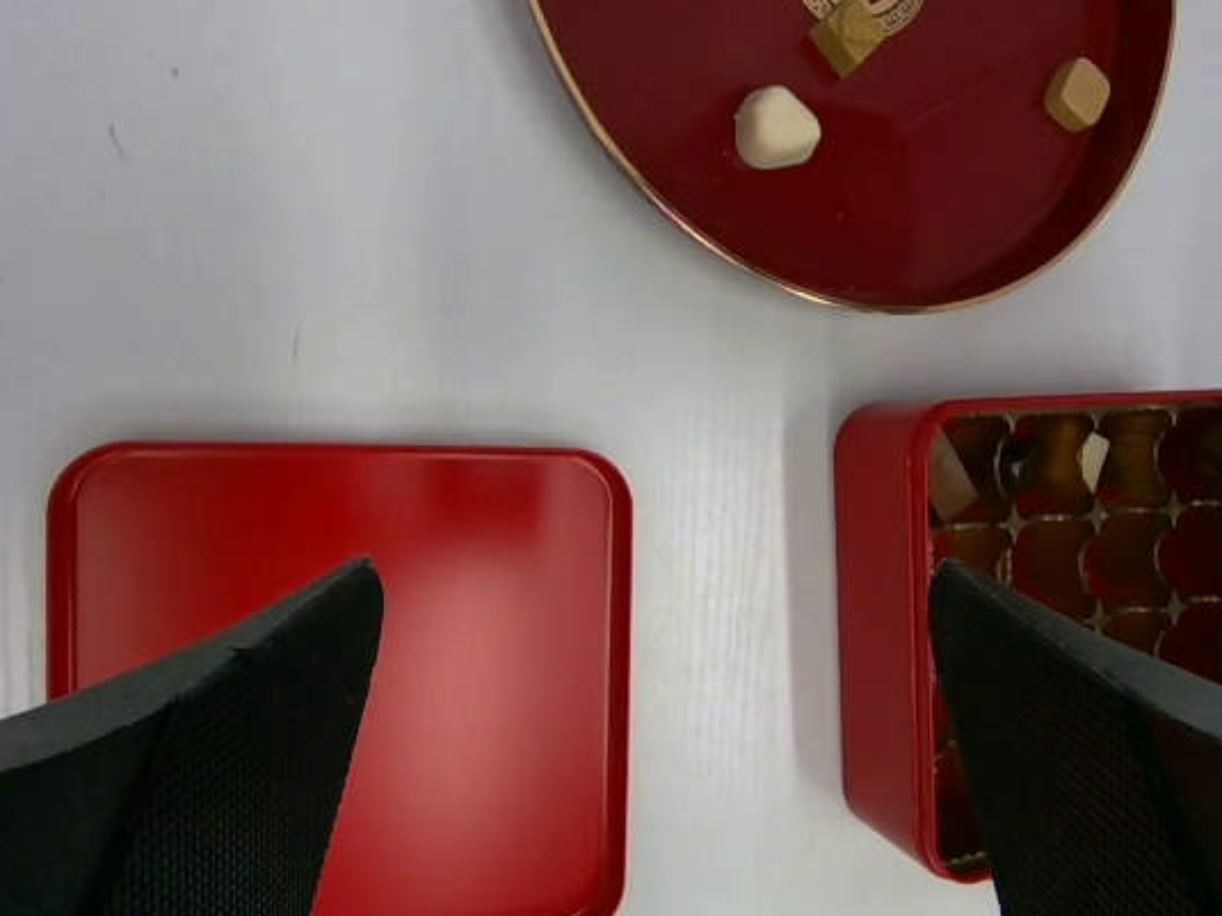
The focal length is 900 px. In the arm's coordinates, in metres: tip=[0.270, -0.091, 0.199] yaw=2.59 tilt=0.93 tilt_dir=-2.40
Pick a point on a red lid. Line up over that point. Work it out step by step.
Red lid: at (476, 853)
Where the gripper would land: (480, 522)
Offset right in the picture ≈ -0.001 m
Offset up in the picture ≈ -0.120 m
Picture right, in the arm's axes = (cos(yaw), sin(yaw)) = (cos(2.59), sin(2.59)) = (-0.852, 0.524)
Picture up, in the arm's axes = (-sin(yaw), cos(yaw)) = (-0.524, -0.852)
Move = offset right × picture right + offset up × picture up = -0.001 × (-0.852, 0.524) + (-0.120) × (-0.524, -0.852) = (0.064, 0.102) m
New position = tip + move = (0.270, -0.091) + (0.064, 0.102) = (0.334, 0.011) m
Distance to move = √(0.064² + 0.102²) = 0.120 m
Lined up to begin with (within 0.02 m)? 0.120 ≥ 0.02, so no
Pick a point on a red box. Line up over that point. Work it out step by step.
Red box: at (1070, 556)
Where the gripper would land: (480, 522)
Offset right in the picture ≈ 0.237 m
Offset up in the picture ≈ -0.017 m
Picture right, in the arm's axes = (cos(yaw), sin(yaw)) = (cos(2.59), sin(2.59)) = (-0.852, 0.524)
Picture up, in the arm's axes = (-sin(yaw), cos(yaw)) = (-0.524, -0.852)
Move = offset right × picture right + offset up × picture up = 0.237 × (-0.852, 0.524) + (-0.017) × (-0.524, -0.852) = (-0.193, 0.139) m
New position = tip + move = (0.270, -0.091) + (-0.193, 0.139) = (0.077, 0.048) m
Distance to move = √((-0.193)² + 0.139²) = 0.238 m
Lined up to begin with (within 0.02 m)? 0.238 ≥ 0.02, so no
